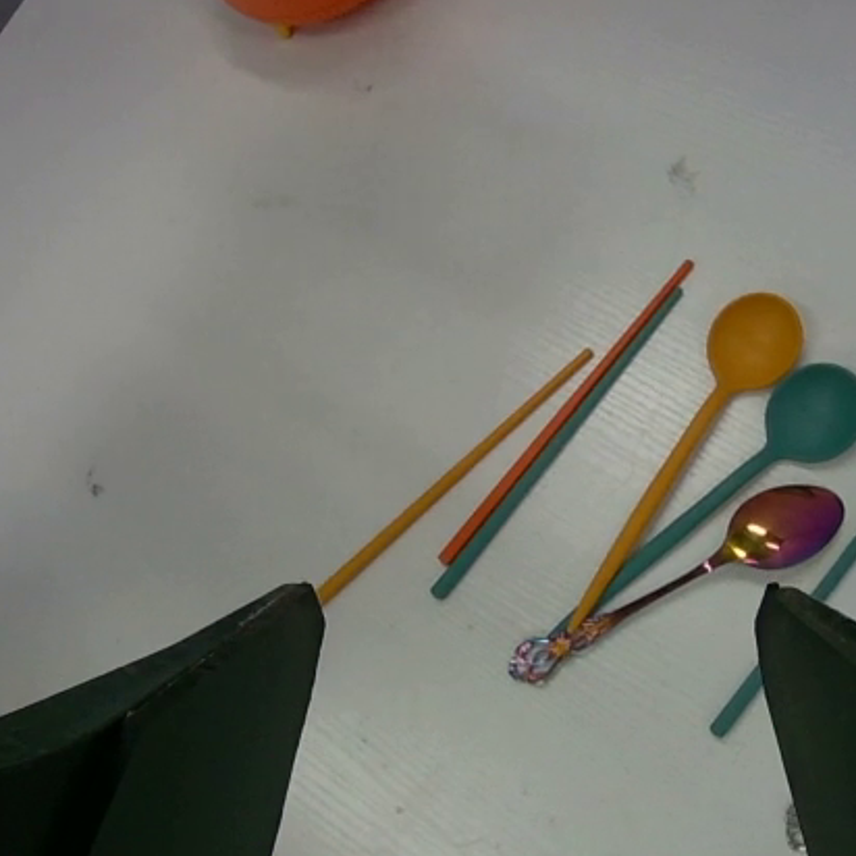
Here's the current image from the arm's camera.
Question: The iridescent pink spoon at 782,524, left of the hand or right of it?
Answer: Right, judging by the image.

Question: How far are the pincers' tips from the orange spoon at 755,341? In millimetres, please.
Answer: Looks like 253 millimetres.

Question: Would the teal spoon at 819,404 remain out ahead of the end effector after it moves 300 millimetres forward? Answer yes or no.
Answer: no

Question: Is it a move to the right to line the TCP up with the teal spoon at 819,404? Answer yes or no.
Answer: yes

